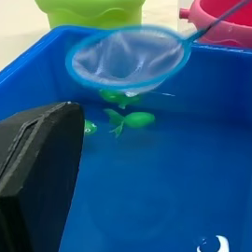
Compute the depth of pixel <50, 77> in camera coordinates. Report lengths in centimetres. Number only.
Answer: 31.6
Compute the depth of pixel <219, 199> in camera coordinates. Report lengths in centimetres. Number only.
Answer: 25.2
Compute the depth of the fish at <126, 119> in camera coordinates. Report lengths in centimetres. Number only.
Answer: 32.3
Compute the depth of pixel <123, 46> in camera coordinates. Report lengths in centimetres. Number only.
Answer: 27.5
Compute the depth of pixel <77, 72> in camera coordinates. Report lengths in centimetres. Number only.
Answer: 26.3
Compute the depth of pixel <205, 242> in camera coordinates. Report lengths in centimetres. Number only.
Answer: 22.6
